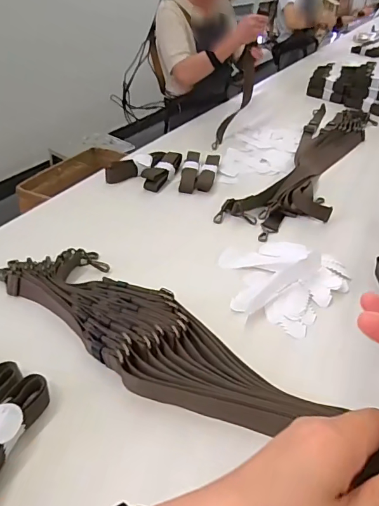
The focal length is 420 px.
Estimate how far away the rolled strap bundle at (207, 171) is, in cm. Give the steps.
Edges: (213, 154), (201, 191)
Physical span ≈ 10.6 cm
Apparent span = sqrt((213 - 201)^2 + (191 - 154)^2) = 39 px
Depth = focal length * physical span / apparent span = 420 * 10.6 / 39 = 114.2 cm
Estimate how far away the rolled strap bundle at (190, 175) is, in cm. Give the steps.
Edges: (193, 151), (186, 193)
Physical span ≈ 11.5 cm
Apparent span = sqrt((193 - 186)^2 + (193 - 151)^2) = 43 px
Depth = focal length * physical span / apparent span = 420 * 11.5 / 43 = 112.3 cm
